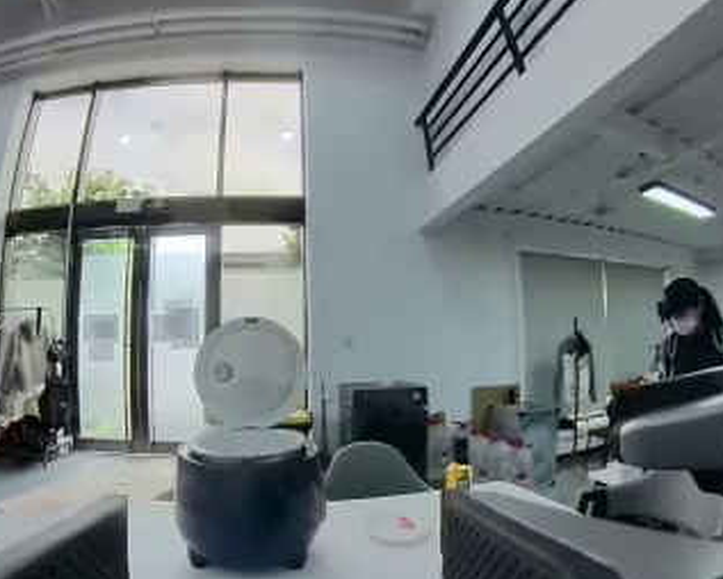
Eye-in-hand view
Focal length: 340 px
Q1. Can you see whether point [135, 292] or point [523, 381] is farther from the camera?
A1. point [523, 381]

Q2. i need the depth for point [51, 126]
I need it in meters. Leave out the unit.
A2. 3.36

Q3. Find the cooker. Give the pixel, then the depth in meters.
A3. [245, 493], 0.48 meters

